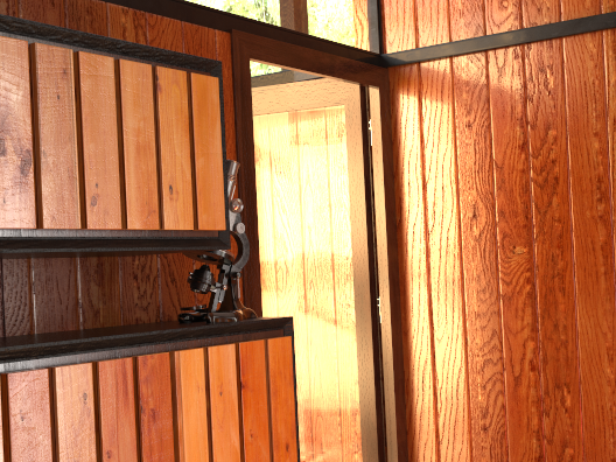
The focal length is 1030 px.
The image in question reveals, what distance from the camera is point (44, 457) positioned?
1.71 meters

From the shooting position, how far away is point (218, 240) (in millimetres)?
2133

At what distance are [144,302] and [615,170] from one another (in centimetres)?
134

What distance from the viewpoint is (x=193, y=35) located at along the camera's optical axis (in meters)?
2.55

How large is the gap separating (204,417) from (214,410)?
30 millimetres

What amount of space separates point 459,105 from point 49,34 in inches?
61.9

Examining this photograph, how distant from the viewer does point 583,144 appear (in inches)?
113

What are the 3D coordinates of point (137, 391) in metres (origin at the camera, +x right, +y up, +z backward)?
(-0.31, -0.29, -1.90)

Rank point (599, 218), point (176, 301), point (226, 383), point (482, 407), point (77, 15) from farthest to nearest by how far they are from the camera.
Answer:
point (482, 407) > point (599, 218) > point (176, 301) > point (77, 15) > point (226, 383)

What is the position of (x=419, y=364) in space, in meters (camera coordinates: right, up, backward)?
(0.35, -0.41, -3.18)

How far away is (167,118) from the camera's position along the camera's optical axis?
78.6 inches

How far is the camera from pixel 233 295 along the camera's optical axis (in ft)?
7.46

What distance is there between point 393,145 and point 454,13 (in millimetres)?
443

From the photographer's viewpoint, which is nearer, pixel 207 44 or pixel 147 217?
pixel 147 217

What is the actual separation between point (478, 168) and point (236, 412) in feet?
4.24

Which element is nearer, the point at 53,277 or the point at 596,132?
the point at 53,277

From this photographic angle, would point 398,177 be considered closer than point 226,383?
No

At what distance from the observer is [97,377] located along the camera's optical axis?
1821mm

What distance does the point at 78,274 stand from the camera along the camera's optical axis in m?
2.21

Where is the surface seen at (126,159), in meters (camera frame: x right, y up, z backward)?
(-0.33, 0.13, -1.91)

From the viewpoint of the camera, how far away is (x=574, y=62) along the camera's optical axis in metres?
2.89

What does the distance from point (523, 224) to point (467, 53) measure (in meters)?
0.54

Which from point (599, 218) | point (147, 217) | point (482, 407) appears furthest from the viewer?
point (482, 407)
